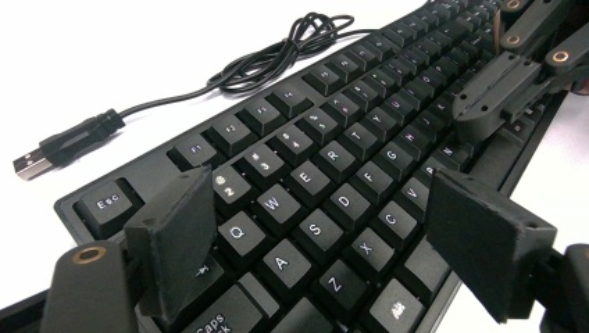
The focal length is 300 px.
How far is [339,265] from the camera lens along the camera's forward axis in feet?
0.366

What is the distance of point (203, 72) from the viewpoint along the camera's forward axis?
0.619 feet

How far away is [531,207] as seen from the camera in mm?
167

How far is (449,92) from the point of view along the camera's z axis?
0.187 metres

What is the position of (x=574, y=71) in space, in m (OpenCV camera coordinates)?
(0.126, -0.043, 0.134)

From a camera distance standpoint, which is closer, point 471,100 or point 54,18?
point 471,100

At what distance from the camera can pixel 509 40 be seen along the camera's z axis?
0.489 feet

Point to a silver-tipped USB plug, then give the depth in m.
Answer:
(40, 160), 0.129 m

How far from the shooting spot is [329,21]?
0.772ft

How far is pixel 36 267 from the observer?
0.367 feet

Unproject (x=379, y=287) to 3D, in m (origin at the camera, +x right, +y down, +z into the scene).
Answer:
(0.032, 0.046, 0.113)

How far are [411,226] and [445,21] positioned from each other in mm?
205

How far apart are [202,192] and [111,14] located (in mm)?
194

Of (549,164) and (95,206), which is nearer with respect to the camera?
(95,206)

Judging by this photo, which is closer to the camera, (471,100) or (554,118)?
(471,100)

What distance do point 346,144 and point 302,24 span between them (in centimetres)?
11.9

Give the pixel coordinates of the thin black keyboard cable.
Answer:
[277,60]

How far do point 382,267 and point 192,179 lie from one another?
7.7 centimetres

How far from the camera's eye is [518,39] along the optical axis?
147 mm
